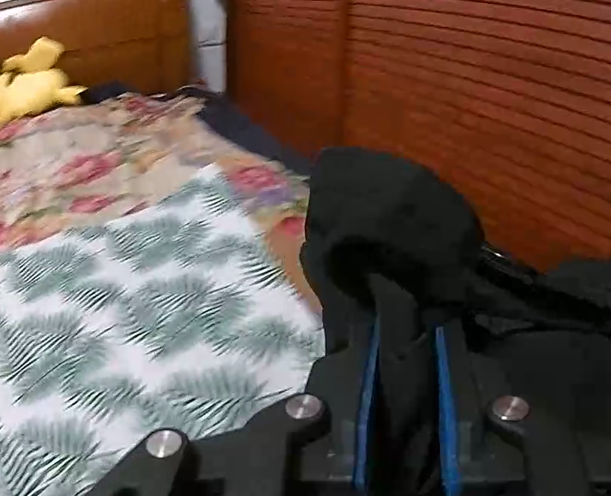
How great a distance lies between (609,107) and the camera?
0.45 metres

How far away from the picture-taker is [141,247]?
752mm

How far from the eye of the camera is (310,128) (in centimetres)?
113.2

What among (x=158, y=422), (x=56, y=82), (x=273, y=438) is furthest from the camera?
(x=56, y=82)

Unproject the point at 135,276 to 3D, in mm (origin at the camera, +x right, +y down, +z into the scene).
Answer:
(-270, 48, 688)

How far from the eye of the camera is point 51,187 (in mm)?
1006

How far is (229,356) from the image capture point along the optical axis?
0.54m

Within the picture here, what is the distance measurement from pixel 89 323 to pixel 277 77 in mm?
909

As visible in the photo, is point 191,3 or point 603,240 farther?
point 191,3

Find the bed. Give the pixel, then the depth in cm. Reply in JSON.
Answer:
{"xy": [44, 338], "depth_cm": 56.8}

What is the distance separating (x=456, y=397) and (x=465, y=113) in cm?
67.1

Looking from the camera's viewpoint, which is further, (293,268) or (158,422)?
(293,268)

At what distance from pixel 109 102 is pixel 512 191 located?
1308 mm

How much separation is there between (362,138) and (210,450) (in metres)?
0.91

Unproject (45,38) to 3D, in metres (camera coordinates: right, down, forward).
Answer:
(-1.016, -0.713, 1.370)

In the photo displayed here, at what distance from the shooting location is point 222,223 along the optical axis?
0.76 metres

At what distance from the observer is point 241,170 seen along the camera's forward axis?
0.88m

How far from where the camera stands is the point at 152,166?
1.04 metres
